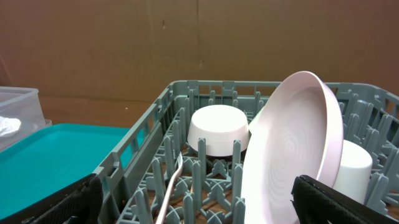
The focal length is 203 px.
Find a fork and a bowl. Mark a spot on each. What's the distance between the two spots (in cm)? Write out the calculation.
Fork: pixel (169, 192), depth ≈ 28.2 cm
Bowl: pixel (217, 128), depth ≈ 32.7 cm
Difference in the image plane ≈ 11.3 cm
Depth difference = 32.7 − 28.2 = 4.5 cm
Distance = √(difference in the image plane² + depth difference²) = √(11.3² + 4.5²) = 12.2 cm
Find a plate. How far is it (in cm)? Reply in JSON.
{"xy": [293, 148], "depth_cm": 24.2}
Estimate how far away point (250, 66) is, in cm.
56.3
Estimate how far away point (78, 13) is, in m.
0.613
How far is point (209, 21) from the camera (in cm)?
53.8
